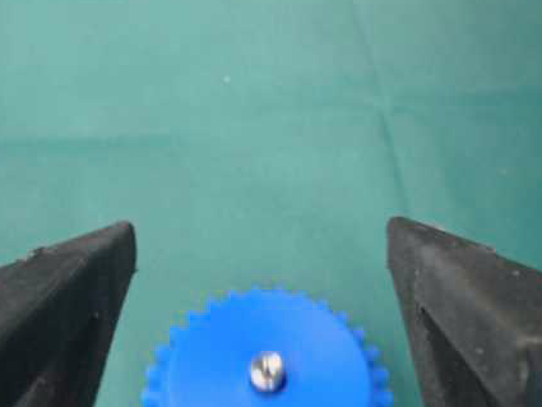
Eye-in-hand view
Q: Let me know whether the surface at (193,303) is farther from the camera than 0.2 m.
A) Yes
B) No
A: A
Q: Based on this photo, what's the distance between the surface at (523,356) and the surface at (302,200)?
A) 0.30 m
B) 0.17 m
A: A
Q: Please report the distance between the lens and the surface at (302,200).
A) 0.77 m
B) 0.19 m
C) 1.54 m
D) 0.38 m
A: D
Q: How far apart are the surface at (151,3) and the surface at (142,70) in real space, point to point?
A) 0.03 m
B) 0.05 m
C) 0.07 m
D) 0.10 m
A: B
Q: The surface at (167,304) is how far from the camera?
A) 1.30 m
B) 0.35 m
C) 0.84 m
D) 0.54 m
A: B
